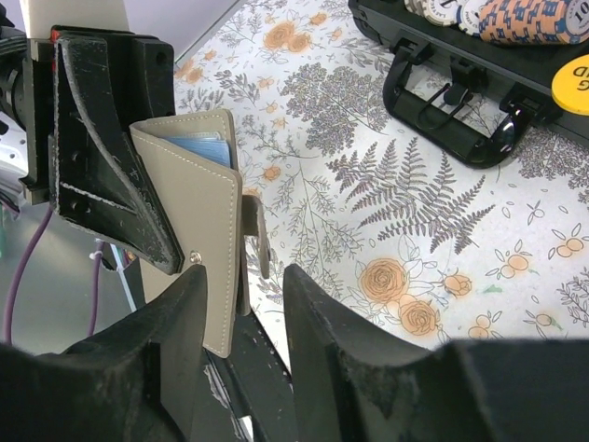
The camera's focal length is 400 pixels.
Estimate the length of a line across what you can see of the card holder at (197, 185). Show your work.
True size ≈ 12.2 cm
Opposite edges: (179, 116), (219, 355)
Size in the image = √((219 − 179)² + (355 − 116)²) = 242 px
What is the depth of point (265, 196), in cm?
44.3
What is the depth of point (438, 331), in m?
0.30
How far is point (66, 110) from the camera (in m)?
0.20
